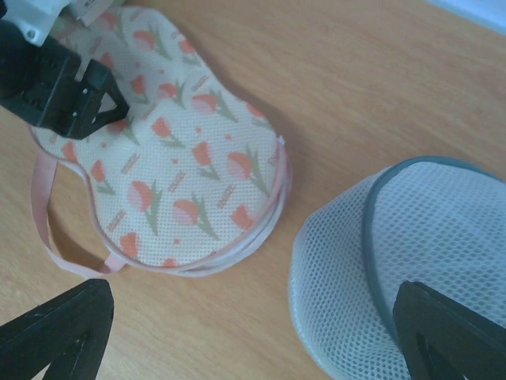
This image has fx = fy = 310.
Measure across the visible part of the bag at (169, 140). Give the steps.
Actual size ≈ 26.4 cm
Opposite edges: (36, 142), (282, 140)
Size in pixels = √((282 − 36)² + (142 − 140)²) = 246 px
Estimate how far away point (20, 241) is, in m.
0.304
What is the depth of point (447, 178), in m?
0.214
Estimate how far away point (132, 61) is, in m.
0.345
